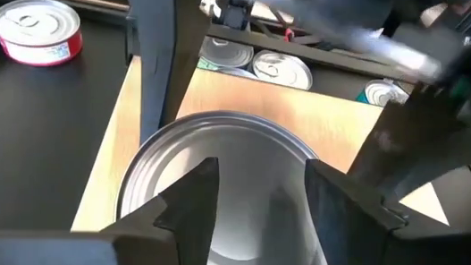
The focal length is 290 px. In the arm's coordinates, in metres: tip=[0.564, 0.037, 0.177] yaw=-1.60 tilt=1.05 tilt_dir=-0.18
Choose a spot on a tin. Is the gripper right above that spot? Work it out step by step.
Tin: pixel (35, 22)
Spot straight below the gripper: (251, 187)
Gap right in the image ≈ -0.199 m
Gap up in the image ≈ 0.218 m
Image right, in the arm's axes = (cos(yaw), sin(yaw)) = (cos(-1.60), sin(-1.60)) = (-0.029, -1.000)
Image up, in the arm's axes = (-sin(yaw), cos(yaw)) = (1.000, -0.029)
Move = gap right × image right + gap up × image up = -0.199 × (-0.029, -1.000) + 0.218 × (1.000, -0.029) = (0.224, 0.193) m
New position = tip + move = (0.564, 0.037) + (0.224, 0.193) = (0.788, 0.230) m
Distance to move = √(0.224² + 0.193²) = 0.296 m
Lined up (within 0.02 m)? 0.296 ≥ 0.02, so no
